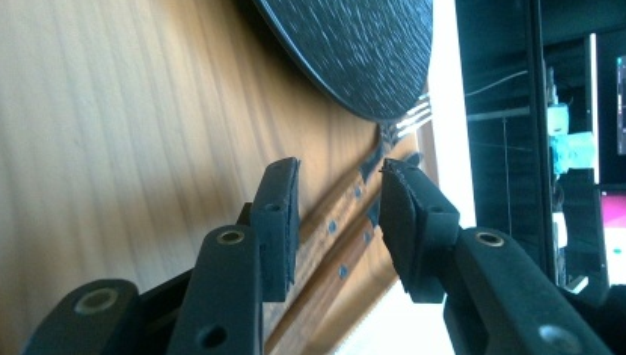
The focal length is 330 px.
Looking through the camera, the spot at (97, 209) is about 0.081 m away.
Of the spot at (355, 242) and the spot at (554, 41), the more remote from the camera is the spot at (554, 41).
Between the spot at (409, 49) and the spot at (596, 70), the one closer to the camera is the spot at (409, 49).
